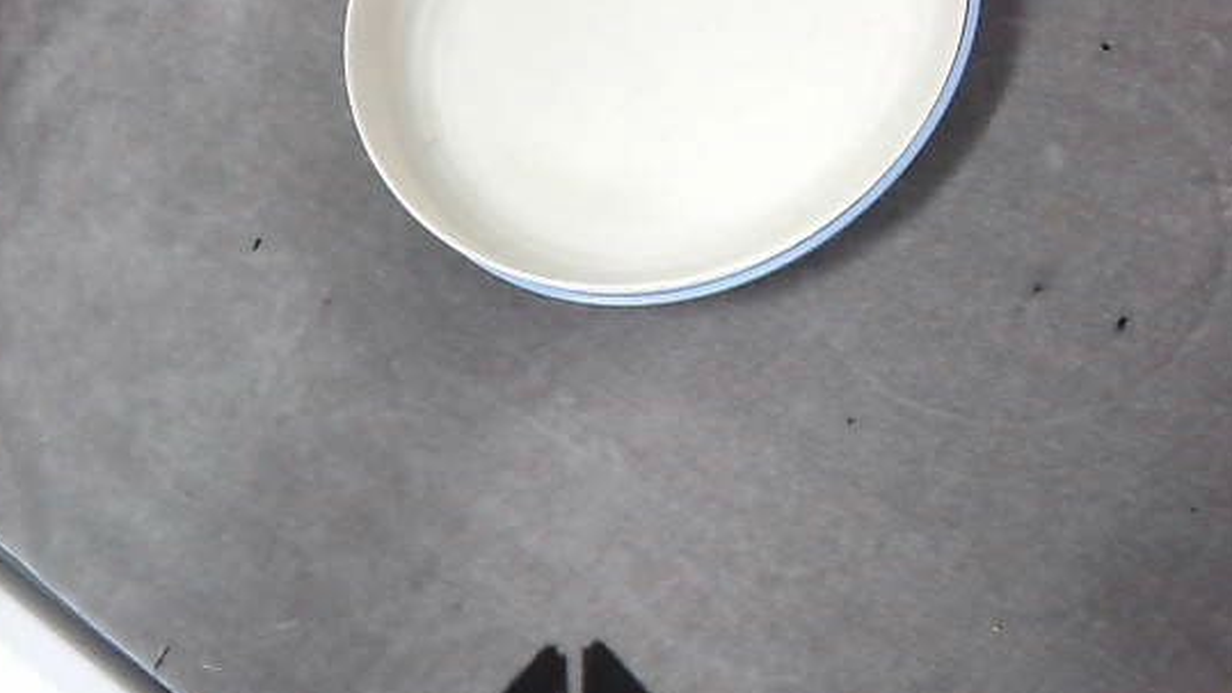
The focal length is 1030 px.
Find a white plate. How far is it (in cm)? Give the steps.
Pixel: (664, 72)
Edge pixels: (348, 96), (954, 96)
Size in pixels = 954 − 348 = 606 px
True size ≈ 19.6 cm
Distance from the camera = focal length × true size / size in pixels = 1030 × 19.6 / 606 = 33.3 cm
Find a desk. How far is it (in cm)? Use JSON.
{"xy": [963, 575], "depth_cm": 29.0}
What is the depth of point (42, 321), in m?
0.42
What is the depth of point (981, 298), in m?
0.31
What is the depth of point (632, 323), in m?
0.34
